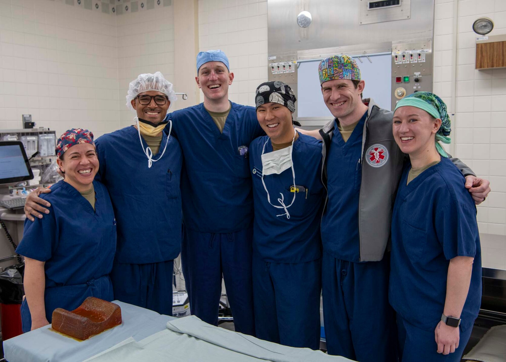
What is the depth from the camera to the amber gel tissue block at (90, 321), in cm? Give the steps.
Edges: (52, 329), (119, 306)
Physical size across the view ≈ 24.7 cm
Size in pixels = √((119 - 52)² + (329 - 306)²) = 71 px
Focal length ≈ 410 px
Depth = focal length × physical size / size in pixels = 410 × 24.7 / 71 = 142.6 cm
